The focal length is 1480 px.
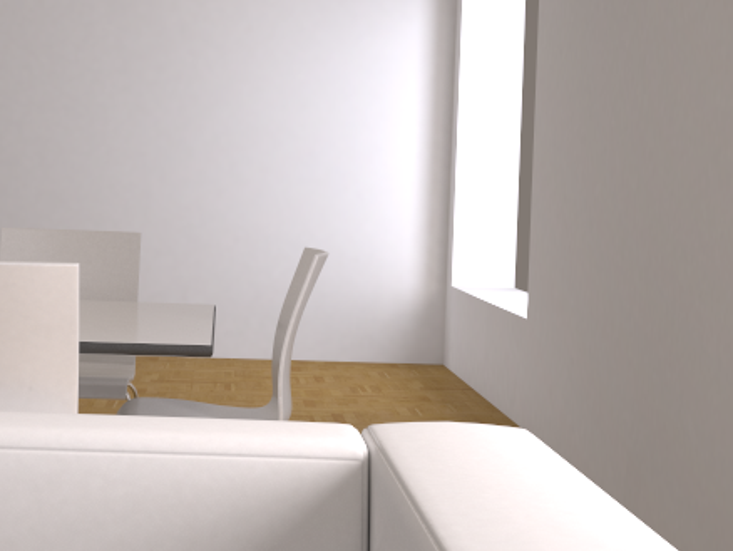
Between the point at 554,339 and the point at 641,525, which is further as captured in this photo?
the point at 554,339

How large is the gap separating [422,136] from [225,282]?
157cm

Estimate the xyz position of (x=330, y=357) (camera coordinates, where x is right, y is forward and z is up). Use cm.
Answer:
(-23, 954, -52)

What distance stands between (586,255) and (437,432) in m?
4.52

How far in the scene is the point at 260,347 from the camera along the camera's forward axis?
31.2 feet

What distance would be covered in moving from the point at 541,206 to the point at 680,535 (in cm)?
241

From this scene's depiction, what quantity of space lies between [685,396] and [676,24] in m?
1.20

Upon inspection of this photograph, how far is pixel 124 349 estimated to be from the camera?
11.3ft

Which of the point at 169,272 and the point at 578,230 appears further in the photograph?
the point at 169,272

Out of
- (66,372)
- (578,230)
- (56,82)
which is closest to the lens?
(66,372)

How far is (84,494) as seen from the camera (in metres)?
1.40

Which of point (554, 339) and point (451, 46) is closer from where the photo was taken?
point (554, 339)

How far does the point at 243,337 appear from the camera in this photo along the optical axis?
31.1 ft

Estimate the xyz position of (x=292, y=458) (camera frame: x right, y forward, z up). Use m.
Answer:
(-0.07, 1.43, -0.17)

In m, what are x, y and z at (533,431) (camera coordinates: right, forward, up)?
(0.76, 6.86, -0.71)

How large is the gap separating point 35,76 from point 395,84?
2285 mm

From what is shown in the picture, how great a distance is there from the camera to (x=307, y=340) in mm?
9530

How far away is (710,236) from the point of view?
4456mm

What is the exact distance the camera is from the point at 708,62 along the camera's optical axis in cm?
451

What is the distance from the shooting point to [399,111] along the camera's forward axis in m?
9.49

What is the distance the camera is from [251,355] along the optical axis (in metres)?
9.50

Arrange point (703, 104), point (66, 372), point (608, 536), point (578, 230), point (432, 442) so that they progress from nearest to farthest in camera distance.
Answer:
point (608, 536), point (432, 442), point (66, 372), point (703, 104), point (578, 230)

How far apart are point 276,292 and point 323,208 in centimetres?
61
